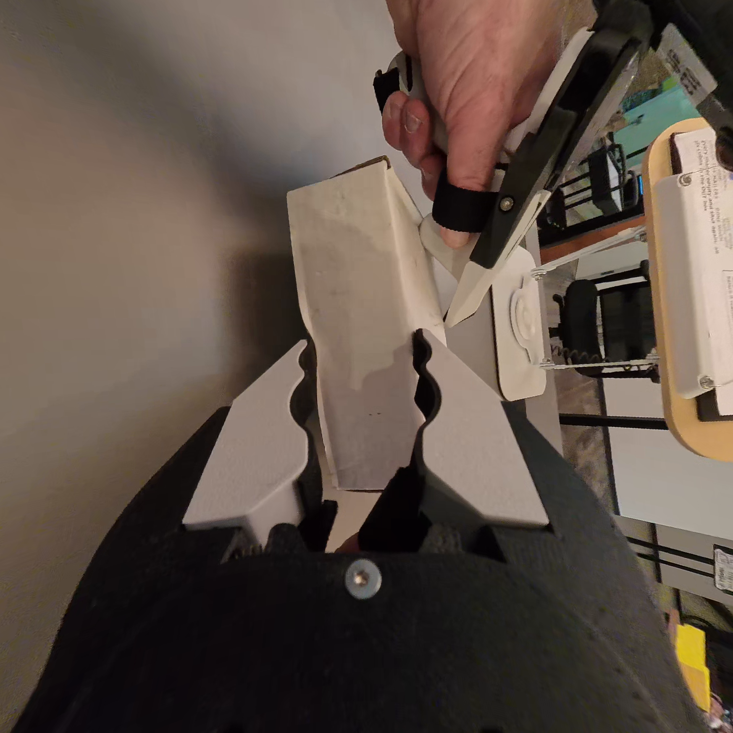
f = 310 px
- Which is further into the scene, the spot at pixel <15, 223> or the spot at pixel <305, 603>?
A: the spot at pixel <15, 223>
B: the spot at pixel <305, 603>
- A
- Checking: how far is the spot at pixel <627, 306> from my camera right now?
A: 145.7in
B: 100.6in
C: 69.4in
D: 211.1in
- C
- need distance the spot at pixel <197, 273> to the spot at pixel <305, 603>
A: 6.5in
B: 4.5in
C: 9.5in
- A
